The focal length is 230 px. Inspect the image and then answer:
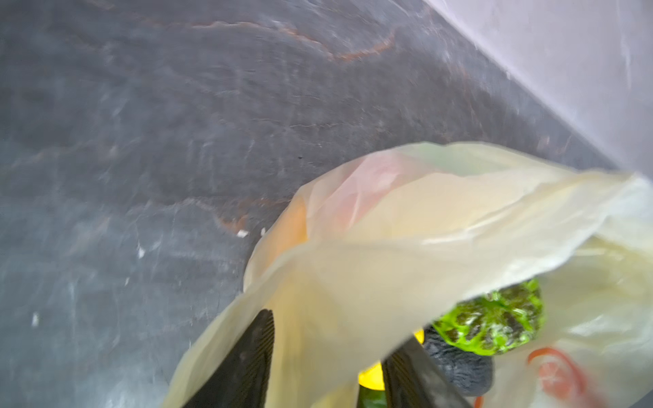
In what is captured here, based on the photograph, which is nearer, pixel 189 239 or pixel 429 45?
pixel 189 239

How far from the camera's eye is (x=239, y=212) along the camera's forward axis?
16.3cm

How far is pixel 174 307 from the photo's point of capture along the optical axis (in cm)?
14.5

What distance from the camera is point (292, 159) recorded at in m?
0.181

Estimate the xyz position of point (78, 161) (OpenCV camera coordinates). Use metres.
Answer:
(-0.143, -0.018, 0.132)

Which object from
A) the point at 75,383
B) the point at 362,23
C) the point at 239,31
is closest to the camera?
the point at 75,383

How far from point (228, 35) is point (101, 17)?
2.86 inches

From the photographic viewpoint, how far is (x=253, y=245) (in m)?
0.165

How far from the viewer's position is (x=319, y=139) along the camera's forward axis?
19.0 cm

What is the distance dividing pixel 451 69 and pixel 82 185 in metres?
0.333

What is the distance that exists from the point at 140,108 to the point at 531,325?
0.899ft

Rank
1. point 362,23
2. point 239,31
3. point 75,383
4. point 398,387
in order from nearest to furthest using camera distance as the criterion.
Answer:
point 398,387, point 75,383, point 239,31, point 362,23

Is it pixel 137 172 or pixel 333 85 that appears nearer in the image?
pixel 137 172

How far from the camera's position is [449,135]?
24.8 centimetres

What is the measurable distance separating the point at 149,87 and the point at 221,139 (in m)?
0.051

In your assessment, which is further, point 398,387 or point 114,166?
point 114,166

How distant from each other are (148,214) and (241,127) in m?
0.080

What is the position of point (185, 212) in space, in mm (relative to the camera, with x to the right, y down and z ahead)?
(-92, 11, 151)

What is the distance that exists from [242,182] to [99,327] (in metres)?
0.112

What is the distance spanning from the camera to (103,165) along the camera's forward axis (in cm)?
13.6

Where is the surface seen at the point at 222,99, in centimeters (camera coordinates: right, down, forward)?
(-7.4, -6.4, 16.4)

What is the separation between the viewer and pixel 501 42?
0.287 m

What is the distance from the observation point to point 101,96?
0.138 meters
